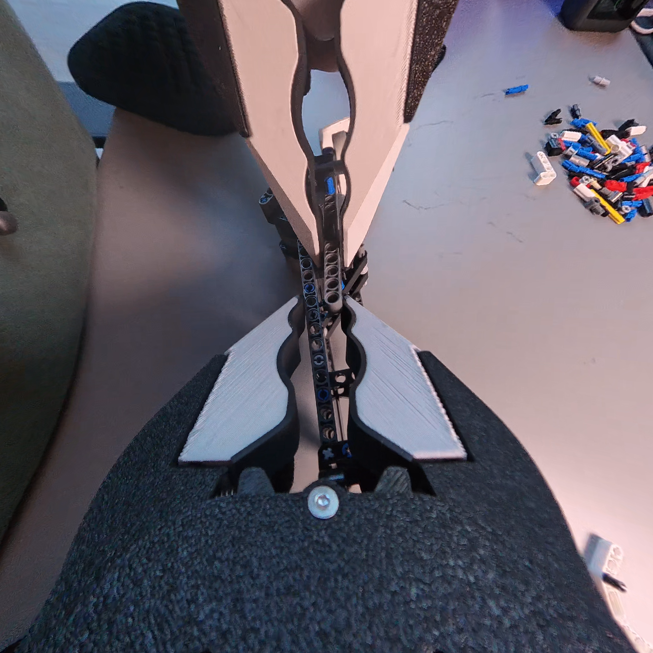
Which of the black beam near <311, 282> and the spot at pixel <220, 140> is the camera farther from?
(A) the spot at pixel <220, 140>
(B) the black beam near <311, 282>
(A)
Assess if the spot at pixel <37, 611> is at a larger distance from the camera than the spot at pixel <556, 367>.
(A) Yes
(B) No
(B)
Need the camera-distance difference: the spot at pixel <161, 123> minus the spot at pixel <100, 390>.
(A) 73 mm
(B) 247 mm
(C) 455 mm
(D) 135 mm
(A)
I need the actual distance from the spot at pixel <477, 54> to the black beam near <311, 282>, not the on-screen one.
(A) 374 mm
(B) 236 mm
(A)
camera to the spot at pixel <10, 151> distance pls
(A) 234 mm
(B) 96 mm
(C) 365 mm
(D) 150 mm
(D)
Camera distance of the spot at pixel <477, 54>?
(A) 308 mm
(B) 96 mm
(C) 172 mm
(A)
